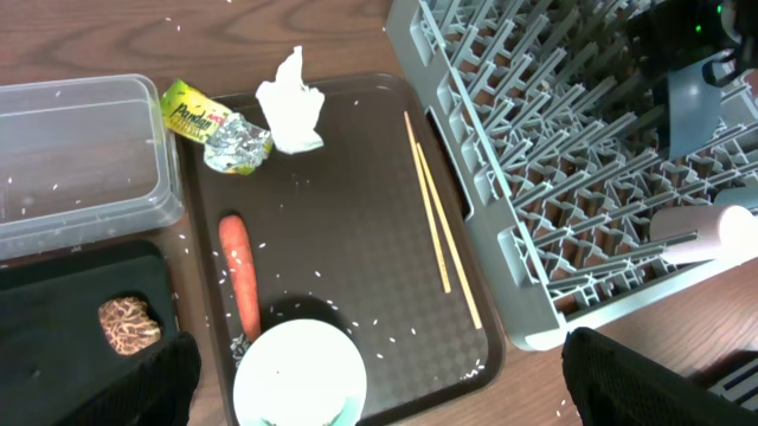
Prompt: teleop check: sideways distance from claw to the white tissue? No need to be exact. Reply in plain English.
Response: 0.11 m left, approximately.

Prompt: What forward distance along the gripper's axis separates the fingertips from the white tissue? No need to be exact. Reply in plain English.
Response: About 0.40 m.

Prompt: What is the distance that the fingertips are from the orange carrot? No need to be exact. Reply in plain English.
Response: Roughly 0.34 m.

